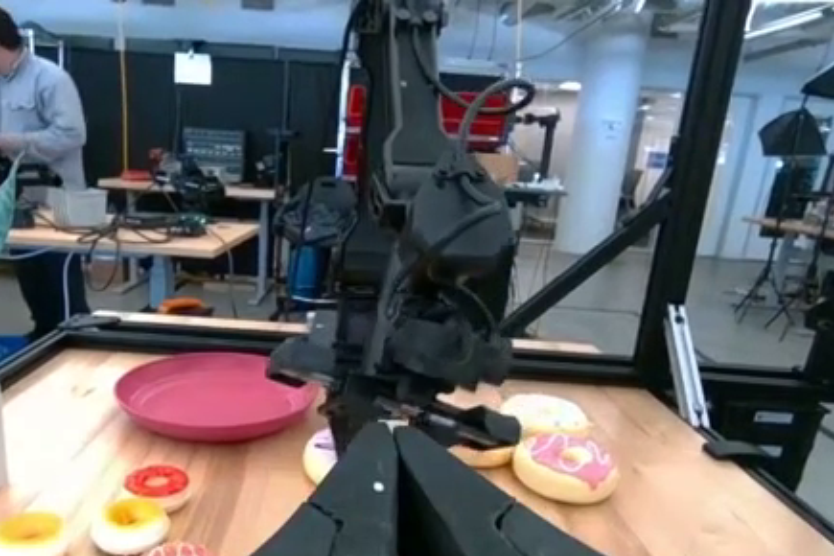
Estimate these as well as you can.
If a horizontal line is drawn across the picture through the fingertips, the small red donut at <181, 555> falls below it.
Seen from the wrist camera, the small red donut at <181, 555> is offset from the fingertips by 105 mm left.
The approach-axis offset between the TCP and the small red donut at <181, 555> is 212 mm.
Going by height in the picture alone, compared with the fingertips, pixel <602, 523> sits lower.
